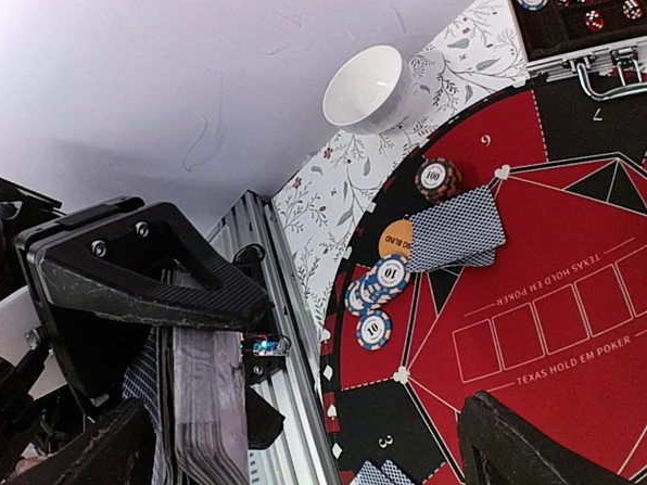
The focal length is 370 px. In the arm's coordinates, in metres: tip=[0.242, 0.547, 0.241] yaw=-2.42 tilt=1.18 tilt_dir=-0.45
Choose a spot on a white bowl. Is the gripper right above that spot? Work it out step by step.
White bowl: pixel (368, 92)
Spot straight below the gripper: (306, 420)
Offset right in the picture: about -0.052 m, after correcting for the viewing angle (in raw pixels, the point is right of the landing spot)
Offset up in the picture: about 0.378 m
Picture right, in the arm's axes = (cos(yaw), sin(yaw)) = (cos(-2.42), sin(-2.42)) = (-0.751, -0.661)
Picture up, in the arm's axes = (-sin(yaw), cos(yaw)) = (0.661, -0.751)
Move = offset right * picture right + offset up * picture up = -0.052 * (-0.751, -0.661) + 0.378 * (0.661, -0.751) = (0.289, -0.250) m
New position = tip + move = (0.242, 0.547) + (0.289, -0.250) = (0.531, 0.297) m
Length of the move = sqrt(0.289^2 + (-0.250)^2) = 0.382 m
Lined up (within 0.02 m)? 0.382 >= 0.02, so no
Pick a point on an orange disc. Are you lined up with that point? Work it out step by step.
Orange disc: pixel (397, 235)
Spot straight below the gripper: (306, 420)
Offset right in the picture: about -0.071 m, after correcting for the viewing angle (in raw pixels, the point is right of the landing spot)
Offset up in the picture: about 0.186 m
Picture right, in the arm's axes = (cos(yaw), sin(yaw)) = (cos(-2.42), sin(-2.42)) = (-0.751, -0.661)
Picture up, in the arm's axes = (-sin(yaw), cos(yaw)) = (0.661, -0.751)
Move = offset right * picture right + offset up * picture up = -0.071 * (-0.751, -0.661) + 0.186 * (0.661, -0.751) = (0.176, -0.093) m
New position = tip + move = (0.242, 0.547) + (0.176, -0.093) = (0.418, 0.454) m
Length of the move = sqrt(0.176^2 + (-0.093)^2) = 0.199 m
Lined up (within 0.02 m)? 0.199 >= 0.02, so no
